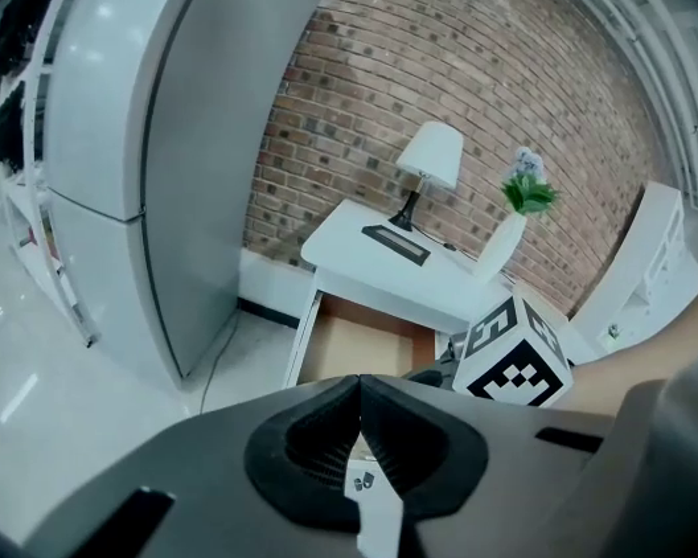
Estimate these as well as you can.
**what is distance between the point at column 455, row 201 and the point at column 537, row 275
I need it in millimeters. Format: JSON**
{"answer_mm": 752}

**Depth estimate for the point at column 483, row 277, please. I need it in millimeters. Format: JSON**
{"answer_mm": 506}

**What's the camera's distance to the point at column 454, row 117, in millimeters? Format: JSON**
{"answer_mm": 612}

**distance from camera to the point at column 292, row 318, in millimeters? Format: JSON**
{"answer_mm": 1078}

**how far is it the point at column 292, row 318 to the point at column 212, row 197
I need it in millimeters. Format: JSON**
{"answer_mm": 735}

